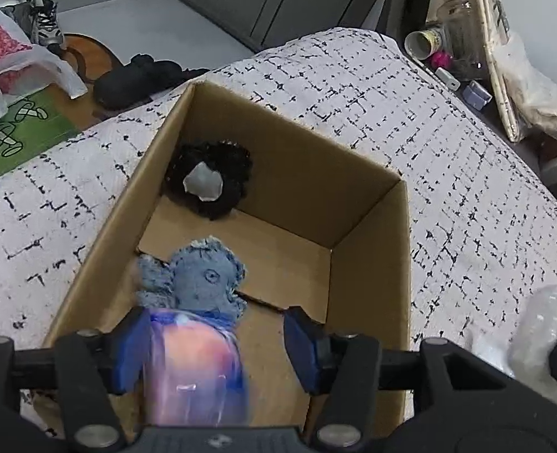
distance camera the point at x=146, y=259 roughly 244 mm
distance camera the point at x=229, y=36 roughly 1384 mm
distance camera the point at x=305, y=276 roughly 305 mm
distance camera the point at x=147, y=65 roughly 961 mm
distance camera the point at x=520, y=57 roughly 749 mm
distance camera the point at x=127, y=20 roughly 1199 mm
